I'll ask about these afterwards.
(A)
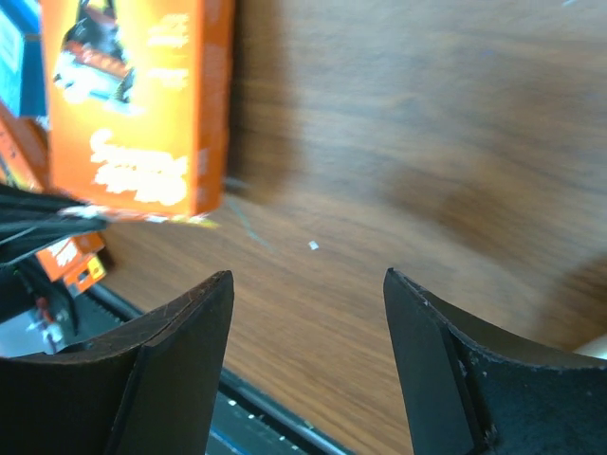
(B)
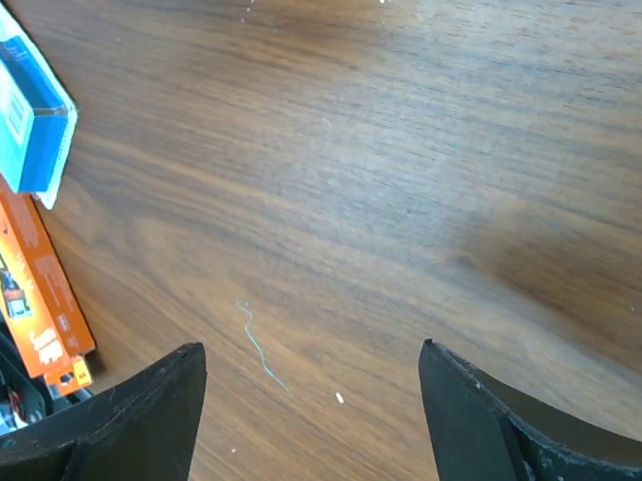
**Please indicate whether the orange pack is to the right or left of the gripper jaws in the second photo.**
left

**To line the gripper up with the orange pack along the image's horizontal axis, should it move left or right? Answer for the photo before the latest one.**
left

